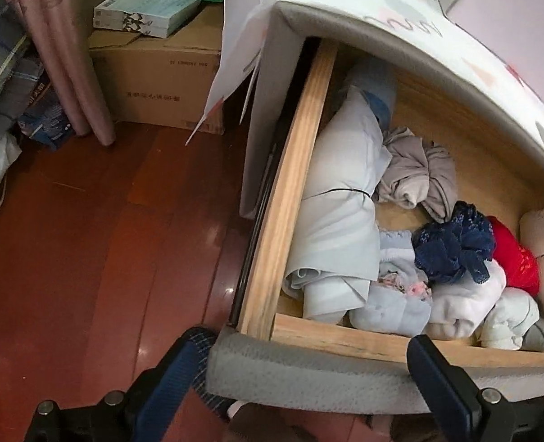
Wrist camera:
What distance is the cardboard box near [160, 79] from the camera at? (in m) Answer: I'd say 0.427 m.
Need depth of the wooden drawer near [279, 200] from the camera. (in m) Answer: The camera is 0.143 m from the wooden drawer near [279, 200].
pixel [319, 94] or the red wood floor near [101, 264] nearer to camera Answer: Pixel [319, 94], by the look of it.
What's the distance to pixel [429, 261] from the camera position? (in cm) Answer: It's about 17.9 cm away.
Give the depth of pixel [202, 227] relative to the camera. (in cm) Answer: It's about 51.9 cm away.
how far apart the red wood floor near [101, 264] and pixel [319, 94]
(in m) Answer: Somewhere around 0.498 m.
